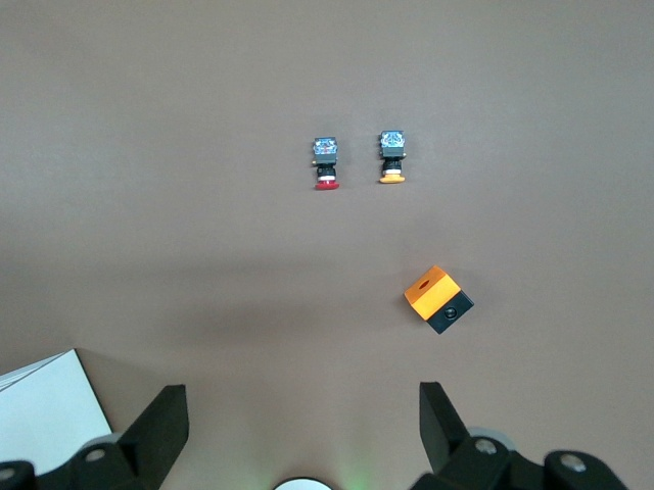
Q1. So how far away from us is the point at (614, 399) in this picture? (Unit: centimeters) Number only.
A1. 68.5

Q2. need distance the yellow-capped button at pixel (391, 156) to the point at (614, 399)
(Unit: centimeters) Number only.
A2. 57.7

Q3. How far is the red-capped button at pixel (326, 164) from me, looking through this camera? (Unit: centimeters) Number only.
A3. 62.1

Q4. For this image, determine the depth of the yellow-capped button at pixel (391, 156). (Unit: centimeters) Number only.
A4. 61.7

